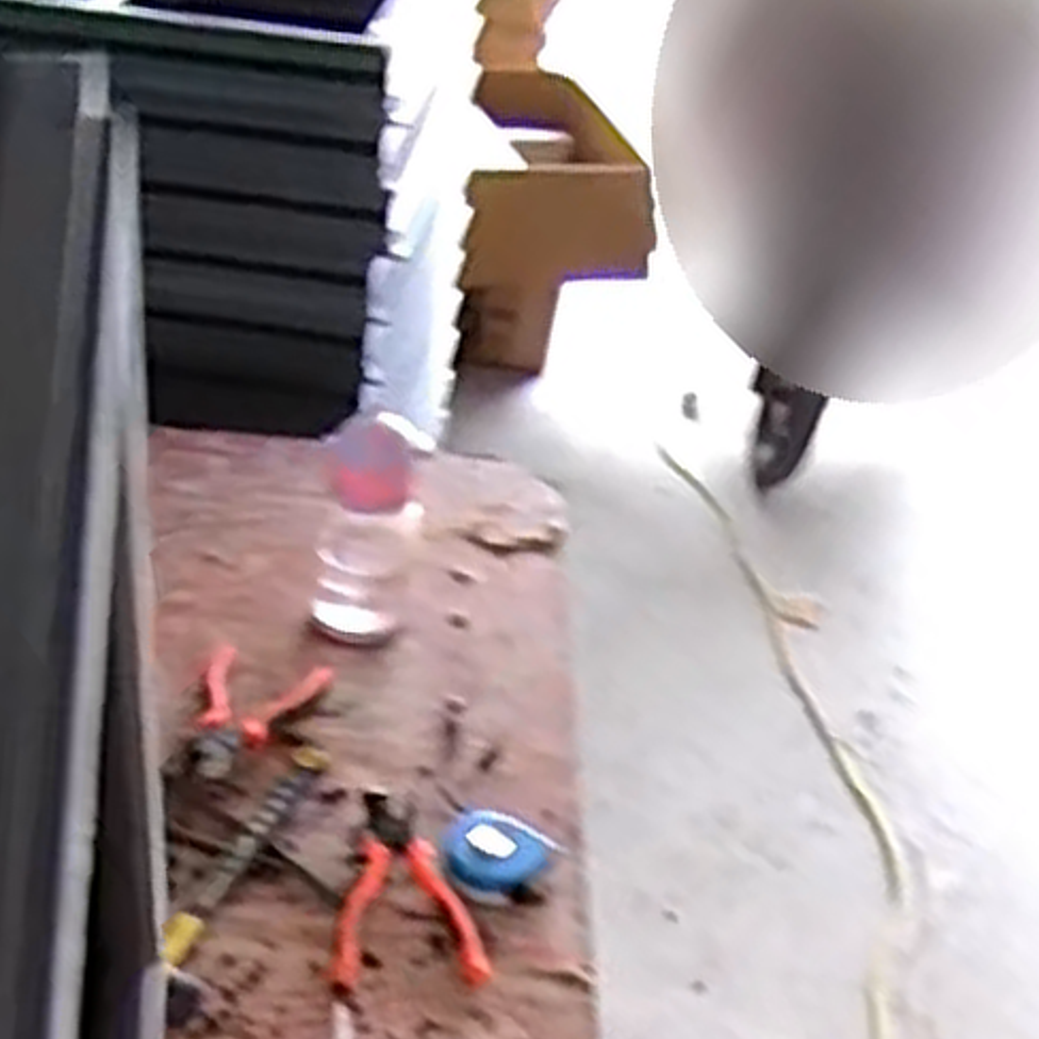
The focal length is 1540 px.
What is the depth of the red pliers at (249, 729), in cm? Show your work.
Opposite edges: (232, 646), (202, 779)
Real size parallel to the image plane ≈ 10.3 cm
Size in the image = √((232 - 202)² + (779 - 646)²) = 136 px
Distance = focal length · real size / size in the image = 1540 · 10.3 / 136 = 116.6 cm
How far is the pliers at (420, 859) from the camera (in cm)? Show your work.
Opposite edges: (361, 793), (360, 973)
Real size parallel to the image plane ≈ 12.2 cm
Size in the image = √((361 - 360)² + (973 - 793)²) = 180 px
Distance = focal length · real size / size in the image = 1540 · 12.2 / 180 = 104.4 cm
